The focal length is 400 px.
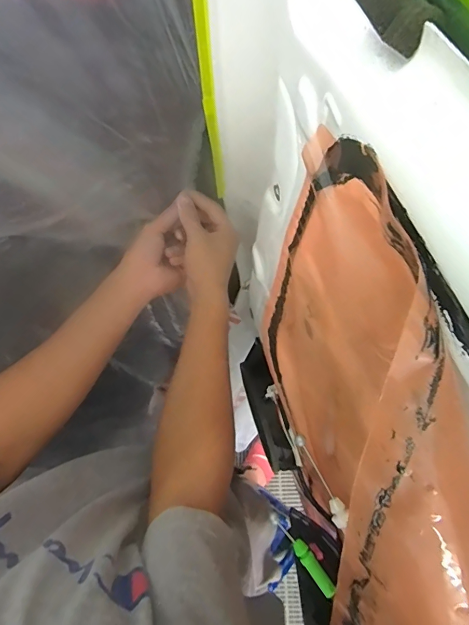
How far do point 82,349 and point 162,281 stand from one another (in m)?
0.129

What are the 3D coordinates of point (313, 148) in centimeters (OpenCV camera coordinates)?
(3.6, -7.5, 18.2)

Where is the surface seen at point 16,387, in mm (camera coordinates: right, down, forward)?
(-221, 76, 401)

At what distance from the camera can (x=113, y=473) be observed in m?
0.445

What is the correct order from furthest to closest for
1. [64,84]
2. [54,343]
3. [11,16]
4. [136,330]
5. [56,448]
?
[136,330]
[56,448]
[54,343]
[64,84]
[11,16]

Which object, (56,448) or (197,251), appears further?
(56,448)

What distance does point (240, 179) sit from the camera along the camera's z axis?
493 millimetres

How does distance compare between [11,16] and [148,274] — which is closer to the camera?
[11,16]

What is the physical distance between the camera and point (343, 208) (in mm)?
176

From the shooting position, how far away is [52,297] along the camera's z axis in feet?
1.576

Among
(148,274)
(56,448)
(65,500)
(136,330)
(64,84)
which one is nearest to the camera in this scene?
(64,84)

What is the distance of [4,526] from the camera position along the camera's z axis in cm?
31.2

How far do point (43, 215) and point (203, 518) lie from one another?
324 millimetres

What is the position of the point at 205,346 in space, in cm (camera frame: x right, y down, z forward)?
(-3.4, 3.9, 45.9)

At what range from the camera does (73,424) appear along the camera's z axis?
0.549 metres

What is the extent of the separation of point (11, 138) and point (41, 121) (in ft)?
0.090

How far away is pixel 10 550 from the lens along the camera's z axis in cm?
30.1

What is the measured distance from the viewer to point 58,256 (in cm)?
47.4

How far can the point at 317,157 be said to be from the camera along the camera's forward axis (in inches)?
7.13

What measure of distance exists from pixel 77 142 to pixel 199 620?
0.390 meters

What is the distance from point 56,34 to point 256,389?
1.383ft

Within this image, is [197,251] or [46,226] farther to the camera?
[197,251]

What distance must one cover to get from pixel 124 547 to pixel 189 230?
343 millimetres
